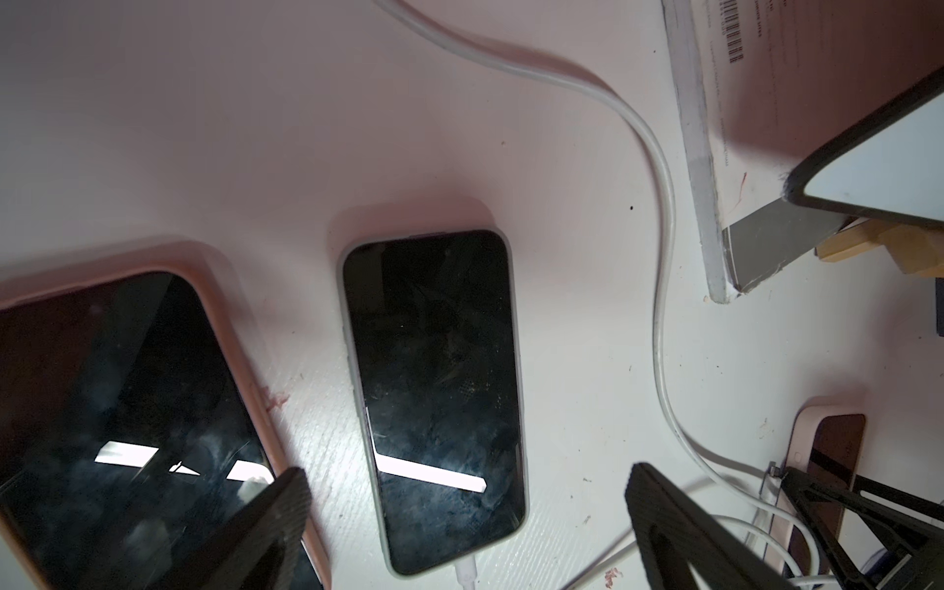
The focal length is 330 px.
Q1. the phone seen at (427,298) less than 9.3cm from the end effector fingertips
(yes/no)
A1. yes

